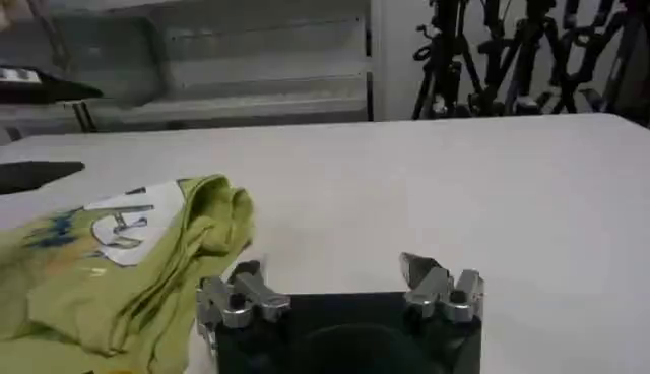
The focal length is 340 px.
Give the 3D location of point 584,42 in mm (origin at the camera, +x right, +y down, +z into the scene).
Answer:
(868, -513, 1130)

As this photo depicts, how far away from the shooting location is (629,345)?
195mm

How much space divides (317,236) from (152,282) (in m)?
0.143

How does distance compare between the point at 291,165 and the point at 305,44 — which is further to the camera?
the point at 305,44

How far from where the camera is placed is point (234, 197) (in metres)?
0.317

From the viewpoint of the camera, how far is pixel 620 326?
0.205 meters

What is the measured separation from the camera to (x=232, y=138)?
2.019ft

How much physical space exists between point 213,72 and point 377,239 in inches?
54.53

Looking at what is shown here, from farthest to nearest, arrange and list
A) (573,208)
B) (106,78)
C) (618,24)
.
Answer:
(106,78) → (618,24) → (573,208)

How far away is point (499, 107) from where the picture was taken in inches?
42.72

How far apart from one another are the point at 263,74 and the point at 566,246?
1.356m

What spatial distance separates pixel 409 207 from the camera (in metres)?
0.350

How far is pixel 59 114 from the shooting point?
4.122 ft

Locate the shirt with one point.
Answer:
[133,275]

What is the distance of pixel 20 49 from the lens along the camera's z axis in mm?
1544

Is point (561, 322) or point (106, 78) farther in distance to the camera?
point (106, 78)

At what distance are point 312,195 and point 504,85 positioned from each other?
1.015m

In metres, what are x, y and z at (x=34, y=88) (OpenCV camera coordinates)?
(-0.170, -0.060, 0.192)
